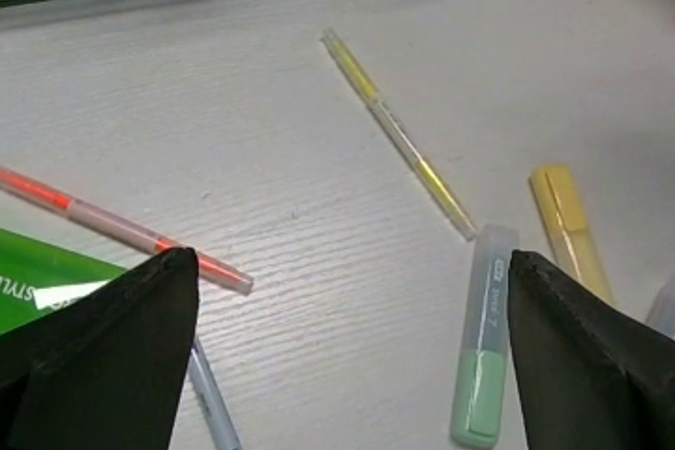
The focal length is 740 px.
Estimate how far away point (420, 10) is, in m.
0.48
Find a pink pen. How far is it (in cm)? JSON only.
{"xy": [0, 177], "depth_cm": 37.4}
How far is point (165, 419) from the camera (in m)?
0.13
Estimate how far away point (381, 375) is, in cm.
37.6
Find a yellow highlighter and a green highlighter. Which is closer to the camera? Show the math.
Yellow highlighter: at (554, 186), depth ≈ 42.8 cm
Green highlighter: at (484, 345), depth ≈ 38.0 cm
Compare the depths: 38.0 < 42.8
Answer: green highlighter
